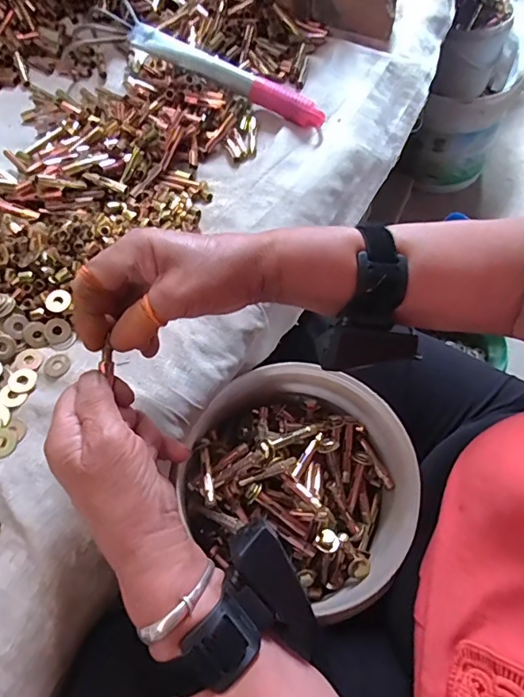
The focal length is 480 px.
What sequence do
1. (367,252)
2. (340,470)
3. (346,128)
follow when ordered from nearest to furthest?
(367,252)
(340,470)
(346,128)

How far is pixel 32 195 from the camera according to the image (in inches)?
18.32

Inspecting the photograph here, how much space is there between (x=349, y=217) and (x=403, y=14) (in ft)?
1.035

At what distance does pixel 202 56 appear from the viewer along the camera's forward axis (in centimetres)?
52.7

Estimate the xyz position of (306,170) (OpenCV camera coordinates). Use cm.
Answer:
(4.6, -18.8, 49.9)

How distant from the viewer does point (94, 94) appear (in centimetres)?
55.7

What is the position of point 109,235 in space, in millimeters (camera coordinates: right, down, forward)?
(-140, -104, 434)

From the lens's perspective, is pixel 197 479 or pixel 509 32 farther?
pixel 509 32

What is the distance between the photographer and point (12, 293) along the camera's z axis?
411mm

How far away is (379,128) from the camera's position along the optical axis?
0.553m

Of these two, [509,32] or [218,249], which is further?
[509,32]

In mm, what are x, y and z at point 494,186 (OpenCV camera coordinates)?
(575, -402, 1180)

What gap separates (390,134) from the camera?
0.561m

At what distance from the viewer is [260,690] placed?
26.1cm

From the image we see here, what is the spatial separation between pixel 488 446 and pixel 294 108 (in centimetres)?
40.2

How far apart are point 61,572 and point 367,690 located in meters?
0.233

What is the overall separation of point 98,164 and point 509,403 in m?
0.467

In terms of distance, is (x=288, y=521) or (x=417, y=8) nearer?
(x=288, y=521)

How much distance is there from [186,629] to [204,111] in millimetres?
488

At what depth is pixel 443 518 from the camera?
1.018 feet

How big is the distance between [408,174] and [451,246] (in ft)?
2.898

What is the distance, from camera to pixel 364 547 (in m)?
0.468

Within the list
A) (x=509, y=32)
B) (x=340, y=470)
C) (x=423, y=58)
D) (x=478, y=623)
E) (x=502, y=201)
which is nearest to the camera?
(x=478, y=623)
